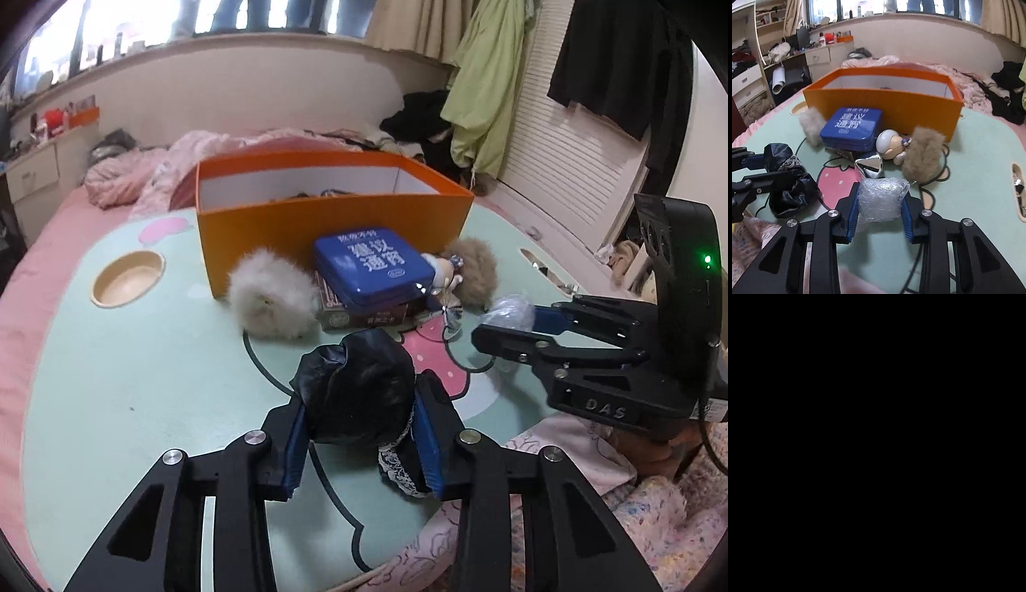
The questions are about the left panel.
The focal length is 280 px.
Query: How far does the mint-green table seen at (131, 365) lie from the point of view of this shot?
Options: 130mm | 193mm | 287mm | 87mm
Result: 130mm
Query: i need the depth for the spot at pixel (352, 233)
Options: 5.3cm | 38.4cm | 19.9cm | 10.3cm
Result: 19.9cm
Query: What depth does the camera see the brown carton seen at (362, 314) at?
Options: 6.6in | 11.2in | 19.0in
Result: 6.6in
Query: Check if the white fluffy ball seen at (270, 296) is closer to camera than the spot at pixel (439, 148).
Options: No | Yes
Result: Yes
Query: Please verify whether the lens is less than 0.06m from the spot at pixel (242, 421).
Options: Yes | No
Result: No
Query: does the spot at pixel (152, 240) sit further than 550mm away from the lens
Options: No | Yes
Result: No
